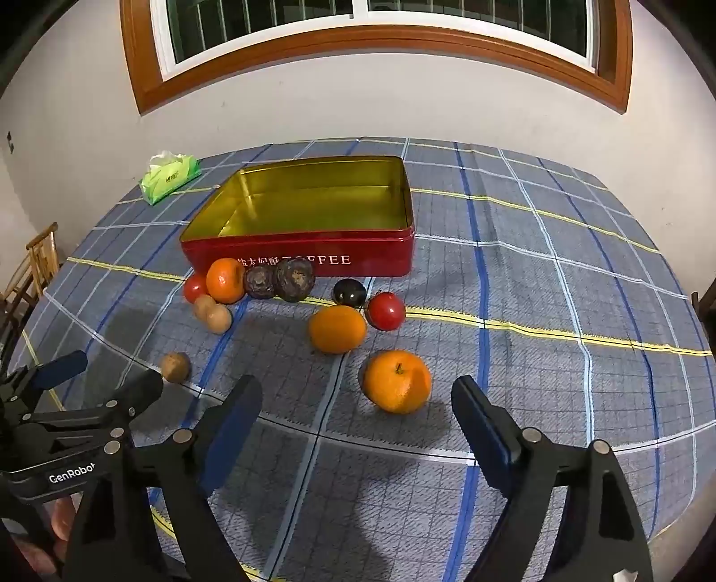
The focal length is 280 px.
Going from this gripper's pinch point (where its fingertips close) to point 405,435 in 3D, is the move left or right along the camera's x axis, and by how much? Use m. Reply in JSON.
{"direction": "right", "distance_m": 0.030}

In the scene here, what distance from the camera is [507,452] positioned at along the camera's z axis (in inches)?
2.53

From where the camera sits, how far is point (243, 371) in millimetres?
196

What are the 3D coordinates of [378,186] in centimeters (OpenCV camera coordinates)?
(3.0, -16.3, 35.8)

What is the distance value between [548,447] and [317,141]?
2.106ft

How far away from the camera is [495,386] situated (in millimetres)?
175

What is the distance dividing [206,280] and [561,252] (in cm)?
39.1

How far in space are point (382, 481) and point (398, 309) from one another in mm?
120

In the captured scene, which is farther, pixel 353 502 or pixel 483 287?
pixel 483 287

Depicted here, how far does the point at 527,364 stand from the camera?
0.18 metres

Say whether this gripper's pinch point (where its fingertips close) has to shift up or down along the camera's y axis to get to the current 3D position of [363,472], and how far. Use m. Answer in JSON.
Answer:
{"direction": "down", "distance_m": 0.068}

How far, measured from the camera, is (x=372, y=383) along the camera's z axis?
16.2 centimetres

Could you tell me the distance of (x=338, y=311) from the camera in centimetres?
19.1

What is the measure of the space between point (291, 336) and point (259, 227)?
17.4 cm

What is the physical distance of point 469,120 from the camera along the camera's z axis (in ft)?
1.79

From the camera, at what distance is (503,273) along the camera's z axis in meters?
0.24

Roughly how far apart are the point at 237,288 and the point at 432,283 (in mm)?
174

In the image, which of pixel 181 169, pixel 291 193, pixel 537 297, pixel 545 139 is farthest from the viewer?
pixel 545 139

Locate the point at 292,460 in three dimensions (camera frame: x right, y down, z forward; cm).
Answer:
(-4.2, 10.1, 15.4)

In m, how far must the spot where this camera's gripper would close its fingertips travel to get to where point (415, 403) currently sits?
0.05

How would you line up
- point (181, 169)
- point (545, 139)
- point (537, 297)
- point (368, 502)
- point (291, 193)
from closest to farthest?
point (368, 502) → point (537, 297) → point (291, 193) → point (181, 169) → point (545, 139)

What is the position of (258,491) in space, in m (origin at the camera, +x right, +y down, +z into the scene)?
(-0.064, 0.121, 0.140)

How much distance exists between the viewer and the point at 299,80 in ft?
1.73

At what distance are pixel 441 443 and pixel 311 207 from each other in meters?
0.30

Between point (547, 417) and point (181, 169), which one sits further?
point (181, 169)

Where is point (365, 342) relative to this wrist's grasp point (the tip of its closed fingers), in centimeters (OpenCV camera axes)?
(0.6, -0.7, 7.8)
